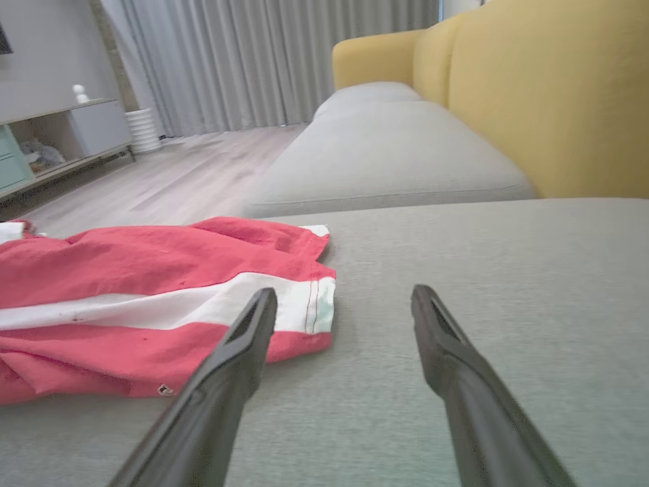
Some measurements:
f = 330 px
What's the 3D distance the spot at (638, 342) to the spot at (203, 281) (centimeters)? Answer in JSON. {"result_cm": 28.2}
In this picture, how far from the camera is the spot at (289, 120) (centimeters)? Answer in JSON. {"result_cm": 365.6}
How far apart are the spot at (244, 121) and the spot at (399, 53) in real space, point to point (centimeters)? Answer in JSON. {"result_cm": 186.4}
Distance, the spot at (436, 465) to the spot at (289, 120) (centimeters)? Answer in JSON. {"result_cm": 380.1}
For the spot at (244, 121) and the spot at (638, 342), which is farther from the camera? Answer in JSON. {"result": "spot at (244, 121)"}
